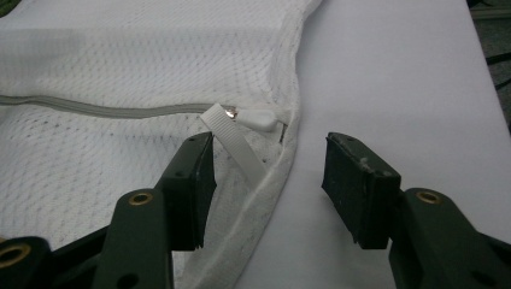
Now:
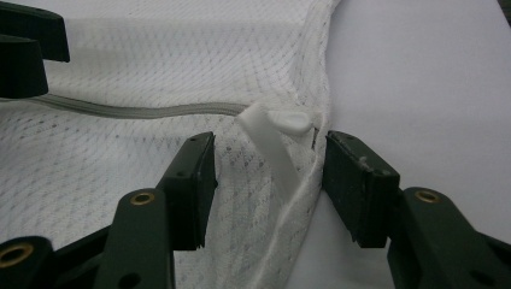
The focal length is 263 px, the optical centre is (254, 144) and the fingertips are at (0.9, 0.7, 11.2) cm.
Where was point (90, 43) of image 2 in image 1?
[91, 51]
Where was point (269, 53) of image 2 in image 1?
[250, 56]
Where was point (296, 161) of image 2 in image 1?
[263, 154]
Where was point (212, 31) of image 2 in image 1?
[199, 37]
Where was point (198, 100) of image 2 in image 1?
[182, 101]
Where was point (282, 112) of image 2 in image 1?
[252, 110]
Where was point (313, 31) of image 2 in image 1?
[286, 36]
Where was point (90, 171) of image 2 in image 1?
[87, 165]
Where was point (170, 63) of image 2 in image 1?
[161, 67]
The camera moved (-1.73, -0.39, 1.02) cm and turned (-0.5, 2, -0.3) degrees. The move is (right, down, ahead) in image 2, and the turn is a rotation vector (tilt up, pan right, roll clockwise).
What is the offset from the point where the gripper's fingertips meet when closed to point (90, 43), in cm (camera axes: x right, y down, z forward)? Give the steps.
Same point in image 1: (91, 51)
Lens distortion: small, but the parallax is too slight for a reliable depth
Depth ~ 18.0 cm
Right of the camera = (x - centre x) * depth / focal length = (90 - 254) * 18.0 / 263 = -11.2 cm
Down from the camera = (y - centre y) * depth / focal length = (43 - 144) * 18.0 / 263 = -6.9 cm
Offset = (right, down, depth) - fingertips = (-11.2, -6.9, 18.0) - (0.9, 0.7, 11.2) = (-12.1, -7.6, 6.8) cm
Would closing now pinch that exact spot? no
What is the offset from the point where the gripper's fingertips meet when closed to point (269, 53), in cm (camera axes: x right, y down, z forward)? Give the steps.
Same point in image 1: (250, 56)
Lens distortion: small
Without the rotation = (250, 56) rotated by (0.5, -2, 0.3) degrees = (241, 53)
Shift in x = 241 - 269 = -28 px
Pixels from centre = 241 - 254 = -13 px
Depth = (focal length * move right - pixels from centre * move ahead) / shift = (263 * (-1.73) - (-13) * 1.02) / (-28) = (-454.99 - (-13.26)) / (-28) = -441.73 / (-28) = 15.8 cm
Right of the camera = (x - centre x) * depth / focal length = (269 - 254) * 15.8 / 263 = 0.9 cm
Down from the camera = (y - centre y) * depth / focal length = (53 - 144) * 15.8 / 263 = -5.5 cm
Offset = (right, down, depth) - fingertips = (0.9, -5.5, 15.8) - (0.9, 0.7, 11.2) = (0.0, -6.2, 4.6) cm
Would closing now pinch that exact spot? no
